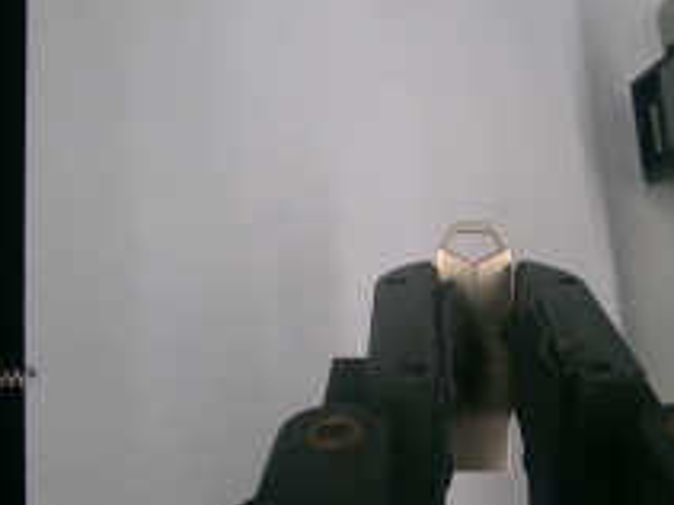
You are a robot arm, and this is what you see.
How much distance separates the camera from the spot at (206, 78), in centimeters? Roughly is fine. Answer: I'd say 18 cm.
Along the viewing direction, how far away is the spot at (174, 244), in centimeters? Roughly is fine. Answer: Approximately 18 cm.
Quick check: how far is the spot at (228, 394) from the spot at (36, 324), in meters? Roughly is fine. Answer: Somewhere around 0.05 m.
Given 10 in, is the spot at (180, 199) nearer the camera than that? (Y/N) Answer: Y
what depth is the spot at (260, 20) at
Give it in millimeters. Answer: 185 mm, roughly.
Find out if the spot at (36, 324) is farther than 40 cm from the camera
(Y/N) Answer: N
